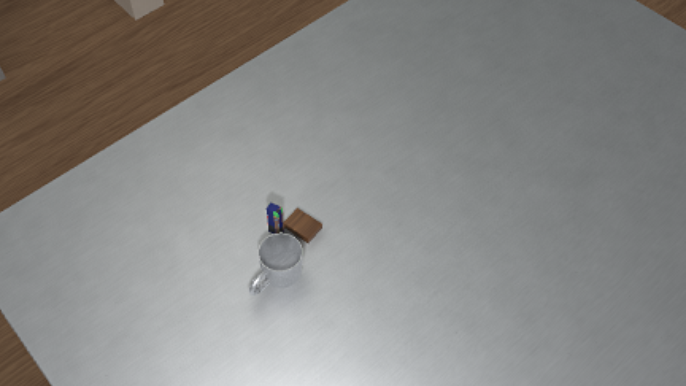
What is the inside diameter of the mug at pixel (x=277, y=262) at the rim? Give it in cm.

7.0

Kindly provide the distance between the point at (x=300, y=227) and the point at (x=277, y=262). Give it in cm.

7.6

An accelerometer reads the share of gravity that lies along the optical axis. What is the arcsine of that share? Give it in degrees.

55

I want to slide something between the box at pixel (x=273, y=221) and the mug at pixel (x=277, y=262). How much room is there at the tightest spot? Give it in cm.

3.1

